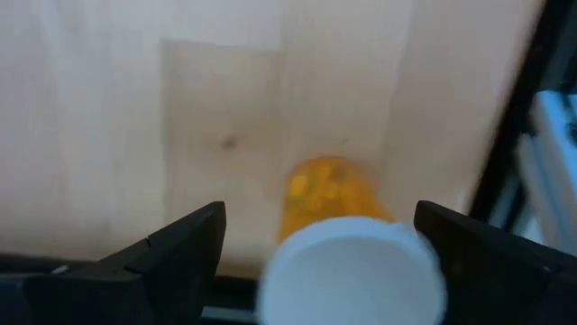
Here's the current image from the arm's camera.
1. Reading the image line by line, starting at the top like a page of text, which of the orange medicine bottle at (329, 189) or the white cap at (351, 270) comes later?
The white cap.
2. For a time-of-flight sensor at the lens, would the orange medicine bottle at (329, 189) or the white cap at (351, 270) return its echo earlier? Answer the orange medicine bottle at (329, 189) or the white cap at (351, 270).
The white cap.
